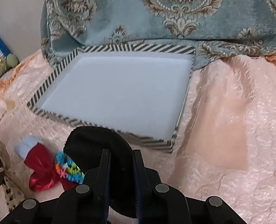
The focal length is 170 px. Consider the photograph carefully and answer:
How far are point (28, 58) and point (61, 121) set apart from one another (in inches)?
18.99

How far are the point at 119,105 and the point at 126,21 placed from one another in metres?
0.246

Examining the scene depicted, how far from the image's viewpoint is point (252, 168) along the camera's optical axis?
0.625 ft

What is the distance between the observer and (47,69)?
1.647 feet

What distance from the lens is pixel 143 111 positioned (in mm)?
301

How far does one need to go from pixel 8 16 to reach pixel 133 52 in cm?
66.0

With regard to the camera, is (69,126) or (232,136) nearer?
(232,136)

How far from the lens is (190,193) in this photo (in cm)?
19.0

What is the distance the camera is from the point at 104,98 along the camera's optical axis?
344 millimetres

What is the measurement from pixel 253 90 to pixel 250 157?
0.122 meters

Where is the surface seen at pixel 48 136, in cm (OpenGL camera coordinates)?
(-17.5, -5.0, -30.5)

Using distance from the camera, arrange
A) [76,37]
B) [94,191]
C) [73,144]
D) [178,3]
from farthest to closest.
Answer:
[76,37], [178,3], [73,144], [94,191]

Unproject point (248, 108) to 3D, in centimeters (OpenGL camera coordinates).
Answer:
(18.7, 0.5, -25.0)

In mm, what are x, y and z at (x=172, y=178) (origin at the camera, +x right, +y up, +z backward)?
(48, -87, -213)

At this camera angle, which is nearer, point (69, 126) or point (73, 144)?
point (73, 144)

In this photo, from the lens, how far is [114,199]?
10.5cm

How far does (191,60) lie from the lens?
1.168 feet

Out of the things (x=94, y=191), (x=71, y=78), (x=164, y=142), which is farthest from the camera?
(x=71, y=78)

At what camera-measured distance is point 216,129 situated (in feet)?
0.803

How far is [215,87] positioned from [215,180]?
0.157 m

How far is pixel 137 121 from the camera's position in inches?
11.45

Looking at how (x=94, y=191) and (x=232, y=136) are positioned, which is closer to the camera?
(x=94, y=191)

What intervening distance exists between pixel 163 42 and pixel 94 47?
18.2 cm
